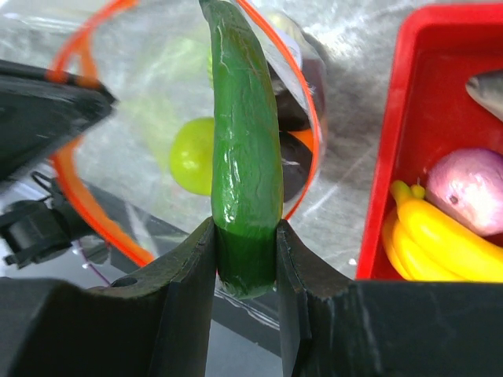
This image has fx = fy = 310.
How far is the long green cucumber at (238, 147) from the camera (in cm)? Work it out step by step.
Actual span: about 2.8 cm
Opposite edges: (214, 149), (279, 145)
Span in pixels = sqrt((279 - 214)^2 + (149 - 145)^2) = 65 px
Distance from the camera = focal length * actual span / span in pixels = 310 * 2.8 / 65 = 13.4 cm
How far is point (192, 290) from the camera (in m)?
0.09
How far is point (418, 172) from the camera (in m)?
0.32
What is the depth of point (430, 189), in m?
0.28
